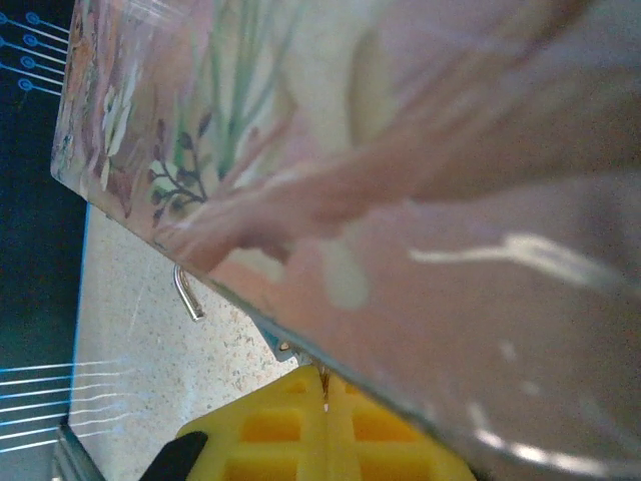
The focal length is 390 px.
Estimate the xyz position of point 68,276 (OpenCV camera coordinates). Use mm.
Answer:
(-408, 51, 626)

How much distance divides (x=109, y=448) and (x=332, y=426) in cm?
40.9

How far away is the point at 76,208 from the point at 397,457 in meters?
0.723

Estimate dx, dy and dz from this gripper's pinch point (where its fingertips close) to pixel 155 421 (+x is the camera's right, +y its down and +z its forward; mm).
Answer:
(-126, 98, 198)

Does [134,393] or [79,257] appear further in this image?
[79,257]

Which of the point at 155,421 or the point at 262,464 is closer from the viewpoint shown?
the point at 262,464

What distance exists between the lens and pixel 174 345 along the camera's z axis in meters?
0.277

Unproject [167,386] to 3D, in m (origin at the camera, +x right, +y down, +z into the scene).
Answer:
(-0.111, 0.102, 0.279)

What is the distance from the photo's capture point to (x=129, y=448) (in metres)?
0.331

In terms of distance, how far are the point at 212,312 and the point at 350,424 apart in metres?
0.184

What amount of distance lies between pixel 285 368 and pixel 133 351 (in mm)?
234

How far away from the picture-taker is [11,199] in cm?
58.5

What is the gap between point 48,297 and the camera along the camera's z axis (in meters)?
0.605

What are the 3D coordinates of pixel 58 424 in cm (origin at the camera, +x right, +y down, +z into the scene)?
(-40.4, 27.6, 59.5)

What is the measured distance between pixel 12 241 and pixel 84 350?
221mm

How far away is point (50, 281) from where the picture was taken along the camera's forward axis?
0.608 meters

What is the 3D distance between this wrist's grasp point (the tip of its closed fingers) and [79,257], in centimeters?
67.8

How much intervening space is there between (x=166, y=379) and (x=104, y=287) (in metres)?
0.231

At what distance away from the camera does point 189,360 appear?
0.837 feet

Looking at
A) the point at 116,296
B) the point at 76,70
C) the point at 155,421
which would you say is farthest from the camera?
the point at 116,296

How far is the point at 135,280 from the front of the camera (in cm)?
36.5

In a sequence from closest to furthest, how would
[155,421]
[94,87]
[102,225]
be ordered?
[94,87]
[155,421]
[102,225]

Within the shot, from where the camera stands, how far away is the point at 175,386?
26.8cm

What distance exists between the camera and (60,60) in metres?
0.645

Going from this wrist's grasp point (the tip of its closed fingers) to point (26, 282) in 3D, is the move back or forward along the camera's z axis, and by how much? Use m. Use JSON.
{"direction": "forward", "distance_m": 0.495}

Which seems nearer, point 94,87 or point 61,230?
point 94,87

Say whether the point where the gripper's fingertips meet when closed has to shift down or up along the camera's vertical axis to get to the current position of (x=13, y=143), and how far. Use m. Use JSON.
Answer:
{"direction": "up", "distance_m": 0.189}
